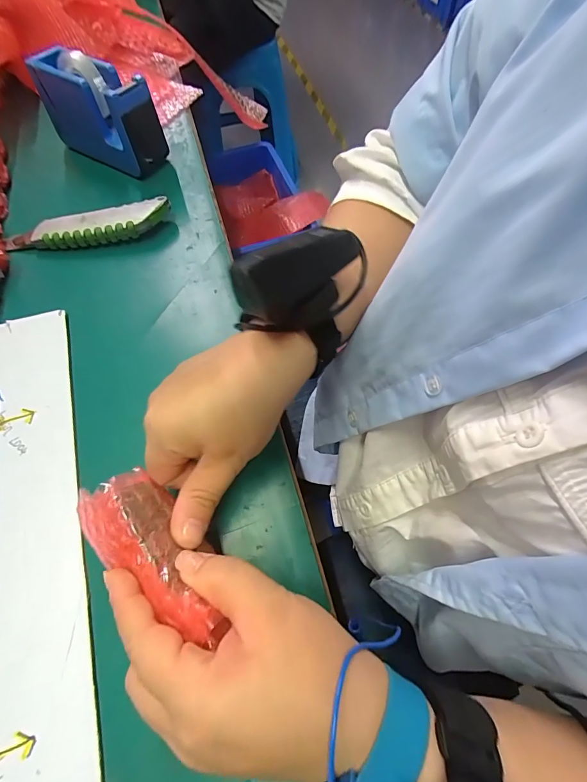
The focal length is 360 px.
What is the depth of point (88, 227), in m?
0.330
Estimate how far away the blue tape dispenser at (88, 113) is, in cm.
37.9
